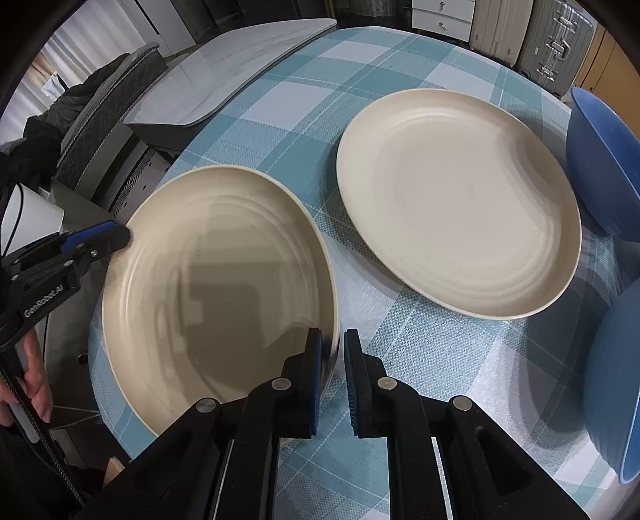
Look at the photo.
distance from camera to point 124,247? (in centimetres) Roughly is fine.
14 centimetres
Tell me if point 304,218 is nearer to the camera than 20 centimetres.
yep
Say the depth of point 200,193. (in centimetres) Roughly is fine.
16 centimetres
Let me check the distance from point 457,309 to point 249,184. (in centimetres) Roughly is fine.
15 centimetres
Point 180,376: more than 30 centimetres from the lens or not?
nope
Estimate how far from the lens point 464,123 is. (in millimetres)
166 millimetres
